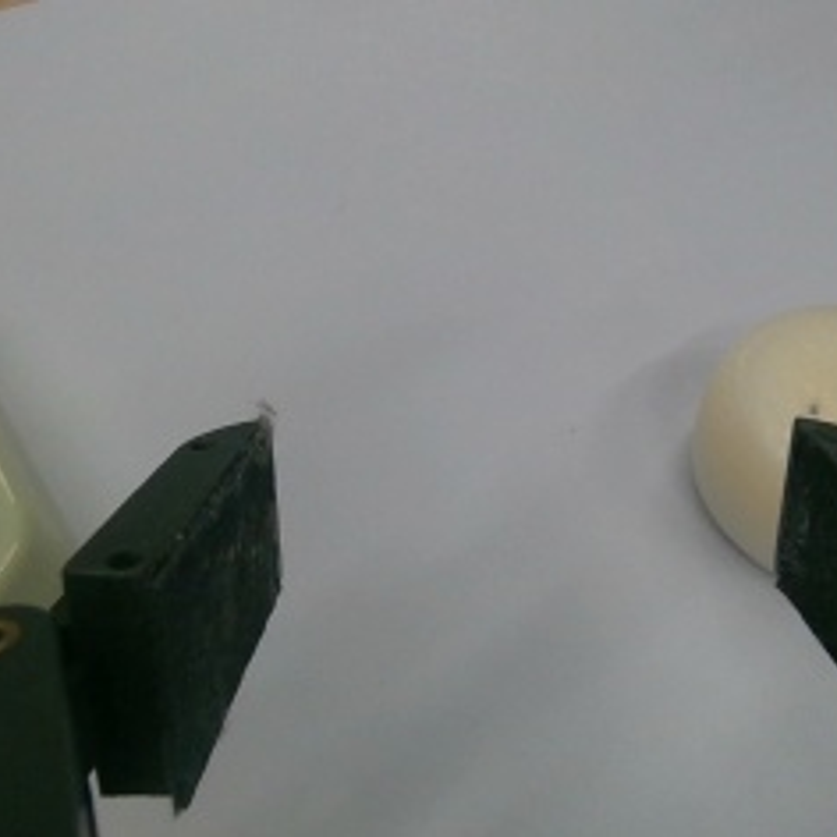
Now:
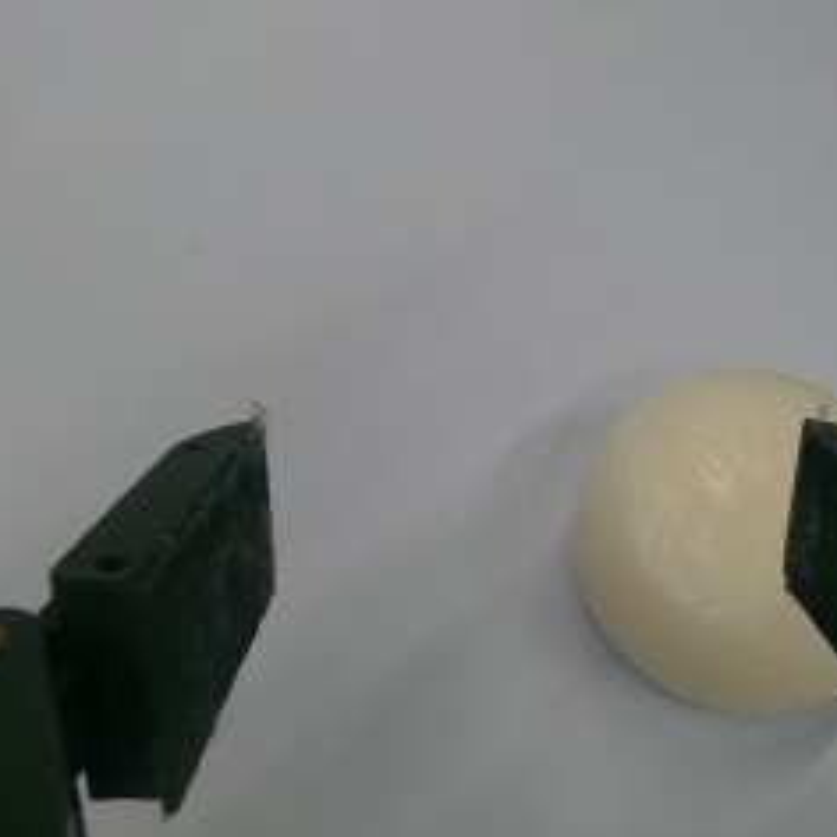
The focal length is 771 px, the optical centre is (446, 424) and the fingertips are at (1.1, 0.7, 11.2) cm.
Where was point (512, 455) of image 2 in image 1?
[631, 387]
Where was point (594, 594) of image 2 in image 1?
[710, 494]
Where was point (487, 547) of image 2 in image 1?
[613, 459]
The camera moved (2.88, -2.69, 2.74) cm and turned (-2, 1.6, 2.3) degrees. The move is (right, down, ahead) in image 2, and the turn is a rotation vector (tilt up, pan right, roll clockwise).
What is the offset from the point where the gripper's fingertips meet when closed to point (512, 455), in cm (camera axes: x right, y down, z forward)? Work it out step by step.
Match in image 1: (631, 387)
Lens distortion: small
Without the rotation = (631, 387) rotated by (2, -1.6, -2.3) degrees = (607, 353)
Disparity in y = 353 - 455 = -102 px
Pixels from centre = 353 - 424 = -71 px
Depth = (focal length × move down - pixels from centre × move ahead) / disparity = (771 × (-2.69) - (-71) × 2.74) / (-102) = (-2073.99 - (-194.54)) / (-102) = -1879.45 / (-102) = 18.4 cm
Right of the camera = (x - centre x) × depth / focal length = (512 - 446) × 18.4 / 771 = 1.6 cm
Down from the camera = (y - centre y) × depth / focal length = (455 - 424) × 18.4 / 771 = 0.7 cm
From the fingertips = (right, down, depth) - fingertips = (1.6, 0.7, 18.4) - (1.1, 0.7, 11.2) = (0.5, 0.0, 7.2) cm
Would the fingertips close on that exact spot? no
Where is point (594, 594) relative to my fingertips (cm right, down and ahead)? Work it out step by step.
Match in image 1: (710, 494)
Lens distortion: small
Without the rotation = (710, 494) rotated by (2, -1.6, -2.3) degrees = (688, 456)
Disparity in y = 456 - 594 = -138 px
Pixels from centre = 456 - 424 = 32 px
Depth = (focal length × move down - pixels from centre × move ahead) / disparity = (771 × (-2.69) - 32 × 2.74) / (-138) = (-2073.99 - 87.68) / (-138) = -2161.67 / (-138) = 15.7 cm
Right of the camera = (x - centre x) × depth / focal length = (594 - 446) × 15.7 / 771 = 3.0 cm
Down from the camera = (y - centre y) × depth / focal length = (594 - 424) × 15.7 / 771 = 3.5 cm
From the fingertips = (right, down, depth) - fingertips = (3.0, 3.5, 15.7) - (1.1, 0.7, 11.2) = (1.9, 2.8, 4.5) cm
Would the fingertips close on that exact spot? no
